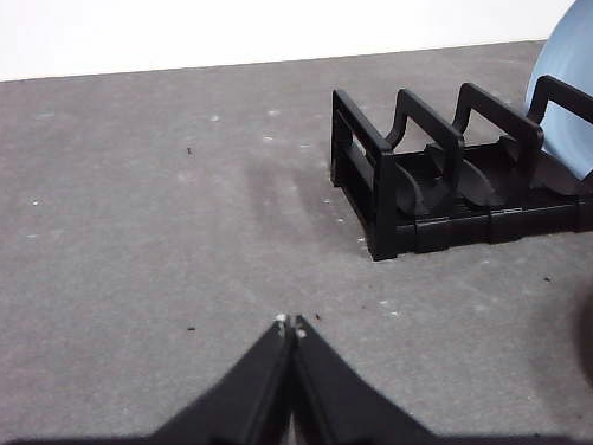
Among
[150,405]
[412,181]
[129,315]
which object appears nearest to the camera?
[150,405]

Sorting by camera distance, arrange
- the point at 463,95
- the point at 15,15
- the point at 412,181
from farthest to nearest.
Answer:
the point at 15,15, the point at 463,95, the point at 412,181

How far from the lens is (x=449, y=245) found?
1.188 ft

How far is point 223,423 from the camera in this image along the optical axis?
8.2 centimetres

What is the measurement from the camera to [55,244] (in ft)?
1.231

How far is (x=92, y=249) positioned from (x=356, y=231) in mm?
184

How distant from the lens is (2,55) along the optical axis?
690 millimetres

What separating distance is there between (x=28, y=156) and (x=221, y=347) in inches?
12.61

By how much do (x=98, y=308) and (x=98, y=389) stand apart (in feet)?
0.208

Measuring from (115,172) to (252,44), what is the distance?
1.172ft

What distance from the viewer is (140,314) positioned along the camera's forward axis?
1.025 ft

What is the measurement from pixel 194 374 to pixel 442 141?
21.4cm

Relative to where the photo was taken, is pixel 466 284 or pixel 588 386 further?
pixel 466 284

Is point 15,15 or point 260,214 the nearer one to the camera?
point 260,214

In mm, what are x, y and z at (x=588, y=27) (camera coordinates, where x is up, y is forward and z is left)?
(161, 448, -241)

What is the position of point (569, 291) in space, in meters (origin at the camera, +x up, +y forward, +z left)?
(-0.041, 0.324, -0.163)

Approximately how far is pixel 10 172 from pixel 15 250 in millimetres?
133

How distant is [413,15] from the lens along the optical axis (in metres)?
0.767

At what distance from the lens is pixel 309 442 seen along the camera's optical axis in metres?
0.096

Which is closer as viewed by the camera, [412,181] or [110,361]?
[110,361]

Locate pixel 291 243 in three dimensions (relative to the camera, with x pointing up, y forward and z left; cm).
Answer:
(-1.4, 37.2, 0.3)

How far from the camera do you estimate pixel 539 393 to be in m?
0.260

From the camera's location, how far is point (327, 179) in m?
0.451
